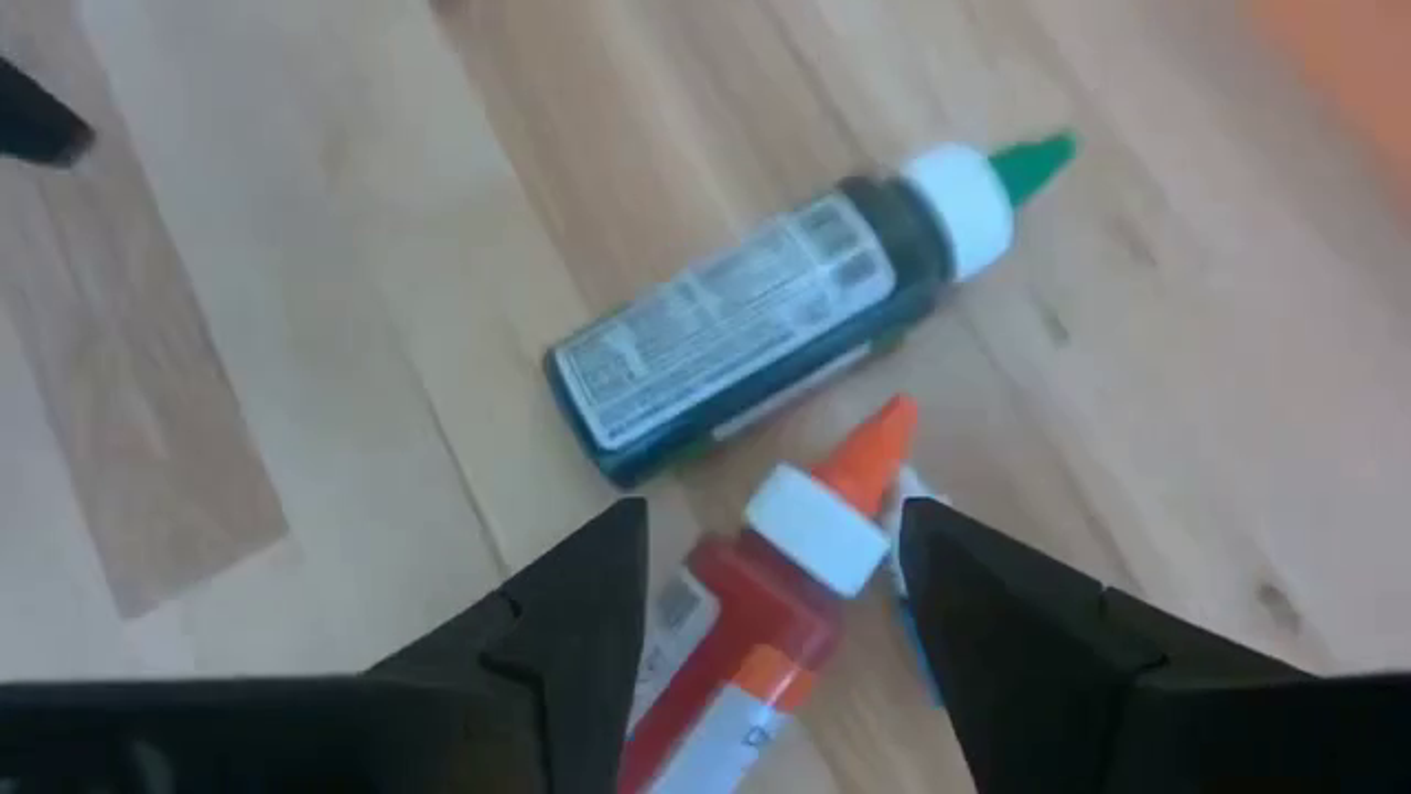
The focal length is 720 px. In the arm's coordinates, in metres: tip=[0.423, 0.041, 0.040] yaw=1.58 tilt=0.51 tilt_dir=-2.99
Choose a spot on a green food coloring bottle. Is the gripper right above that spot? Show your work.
Green food coloring bottle: at (761, 292)
Spot straight below the gripper: (775, 521)
Error right in the picture ≈ -0.003 m
Error up in the picture ≈ 0.042 m
Picture right, in the arm's axes = (cos(yaw), sin(yaw)) = (cos(1.58), sin(1.58)) = (-0.009, 1.000)
Picture up, in the arm's axes = (-sin(yaw), cos(yaw)) = (-1.000, -0.009)
Move = error right * picture right + error up * picture up = -0.003 * (-0.009, 1.000) + 0.042 * (-1.000, -0.009) = (-0.042, -0.003) m
New position = tip + move = (0.423, 0.041) + (-0.042, -0.003) = (0.381, 0.038) m
Length of the move = sqrt((-0.042)^2 + (-0.003)^2) = 0.042 m
Lined up (within 0.02 m)? 0.042 >= 0.02, so no
